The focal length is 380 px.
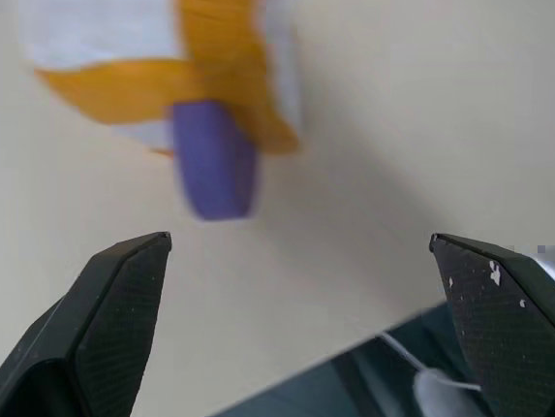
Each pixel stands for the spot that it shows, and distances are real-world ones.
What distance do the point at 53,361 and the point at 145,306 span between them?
28 mm

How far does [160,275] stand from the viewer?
3.73 inches

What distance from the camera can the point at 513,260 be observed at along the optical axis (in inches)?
3.05

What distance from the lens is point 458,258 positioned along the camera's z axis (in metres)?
0.092

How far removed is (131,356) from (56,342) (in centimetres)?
1.8

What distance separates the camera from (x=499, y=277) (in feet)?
0.249

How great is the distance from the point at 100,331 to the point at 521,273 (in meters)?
0.077

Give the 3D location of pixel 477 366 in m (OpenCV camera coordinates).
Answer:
(0.043, 0.034, 0.083)

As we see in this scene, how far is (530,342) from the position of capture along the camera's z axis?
0.219ft

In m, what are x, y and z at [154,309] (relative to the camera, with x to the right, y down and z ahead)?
(-0.029, 0.024, 0.088)

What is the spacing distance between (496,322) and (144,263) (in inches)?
2.92

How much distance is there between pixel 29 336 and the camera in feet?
0.196

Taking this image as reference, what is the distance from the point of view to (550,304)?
6.6 centimetres

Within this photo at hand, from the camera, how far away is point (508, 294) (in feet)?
0.240

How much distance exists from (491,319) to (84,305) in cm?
7.8

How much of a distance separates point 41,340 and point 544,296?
85 millimetres

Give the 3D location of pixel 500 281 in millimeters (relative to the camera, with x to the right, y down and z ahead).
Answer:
(44, 14, 76)

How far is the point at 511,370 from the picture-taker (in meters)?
0.071
